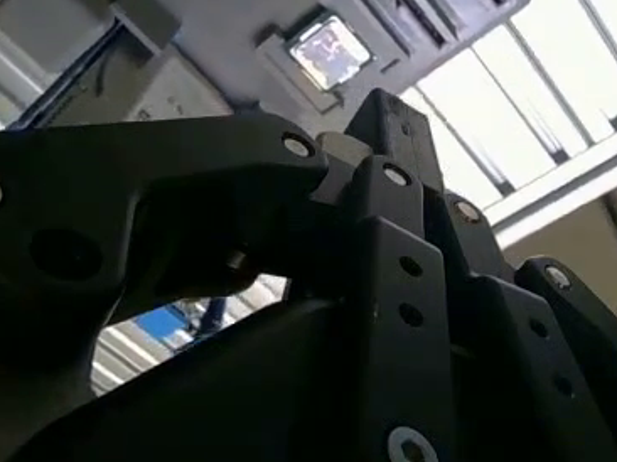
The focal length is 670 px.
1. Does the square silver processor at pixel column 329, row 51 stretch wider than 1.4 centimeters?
Yes.
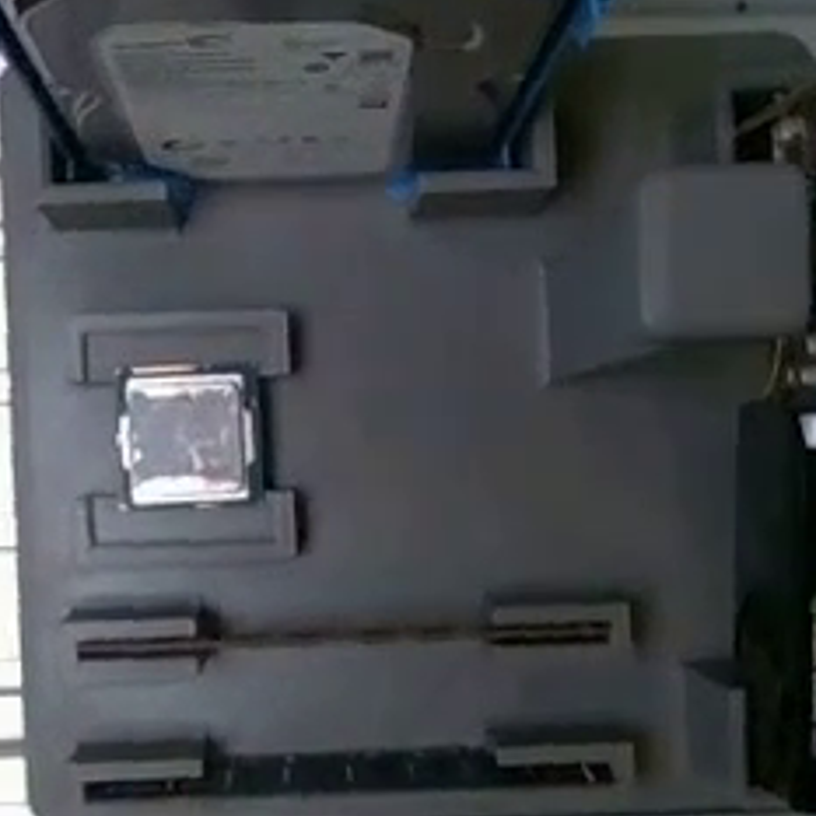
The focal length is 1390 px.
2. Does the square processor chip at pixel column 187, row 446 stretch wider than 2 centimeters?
Yes.
